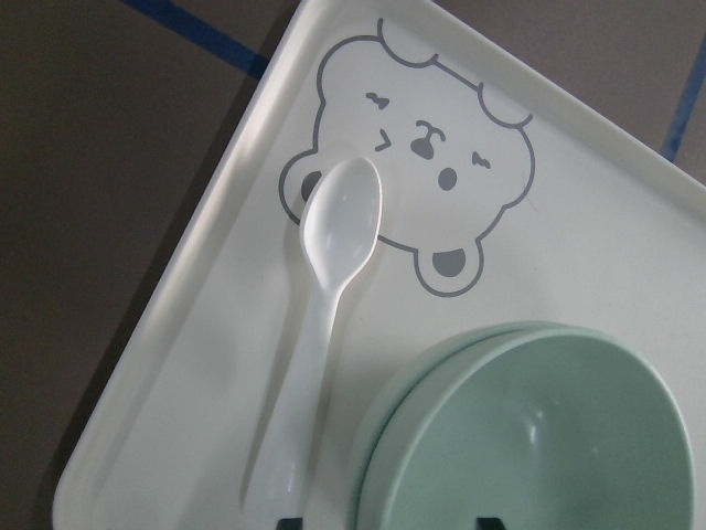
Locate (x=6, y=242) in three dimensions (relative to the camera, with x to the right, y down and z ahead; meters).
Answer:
(-0.128, -0.009, 0.189)

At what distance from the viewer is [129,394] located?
0.197m

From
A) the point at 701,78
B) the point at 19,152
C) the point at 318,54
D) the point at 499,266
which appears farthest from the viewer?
the point at 701,78

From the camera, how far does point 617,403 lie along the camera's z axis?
210 mm

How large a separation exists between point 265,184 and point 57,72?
0.087 metres

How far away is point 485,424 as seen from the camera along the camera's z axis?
0.719ft

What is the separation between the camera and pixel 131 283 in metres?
0.200

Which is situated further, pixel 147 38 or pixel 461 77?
pixel 461 77

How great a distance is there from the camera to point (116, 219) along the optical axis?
19.9 centimetres

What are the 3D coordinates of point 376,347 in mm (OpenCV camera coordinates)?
(10, 35, 226)

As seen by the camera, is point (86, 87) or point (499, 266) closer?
point (86, 87)

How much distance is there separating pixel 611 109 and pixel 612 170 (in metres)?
0.031

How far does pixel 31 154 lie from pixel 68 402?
94 mm

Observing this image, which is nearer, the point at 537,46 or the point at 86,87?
the point at 86,87

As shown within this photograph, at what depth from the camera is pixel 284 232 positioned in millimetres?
214

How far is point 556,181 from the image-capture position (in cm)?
25.0

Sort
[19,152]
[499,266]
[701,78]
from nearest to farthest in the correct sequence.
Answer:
[19,152]
[499,266]
[701,78]

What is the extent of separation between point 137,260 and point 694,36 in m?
0.303

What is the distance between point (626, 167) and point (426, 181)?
0.360 feet

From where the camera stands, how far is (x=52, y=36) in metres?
0.192

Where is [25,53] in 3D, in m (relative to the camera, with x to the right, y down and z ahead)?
(-0.122, -0.080, 0.190)

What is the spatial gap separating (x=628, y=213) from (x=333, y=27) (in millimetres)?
172

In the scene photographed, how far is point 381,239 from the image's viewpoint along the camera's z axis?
8.90 inches
